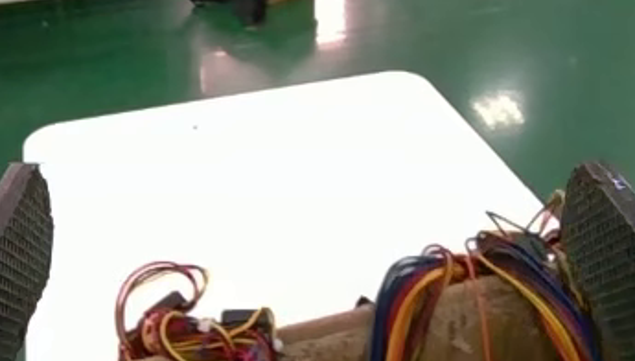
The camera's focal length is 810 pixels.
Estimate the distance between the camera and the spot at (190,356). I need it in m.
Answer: 0.376m.
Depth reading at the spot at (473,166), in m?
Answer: 1.012m.
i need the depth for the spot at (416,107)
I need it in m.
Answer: 1.123m.
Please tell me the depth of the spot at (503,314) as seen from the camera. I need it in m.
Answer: 0.429m.
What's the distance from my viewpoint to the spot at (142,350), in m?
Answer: 0.402m.
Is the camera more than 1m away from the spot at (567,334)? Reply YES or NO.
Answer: NO.
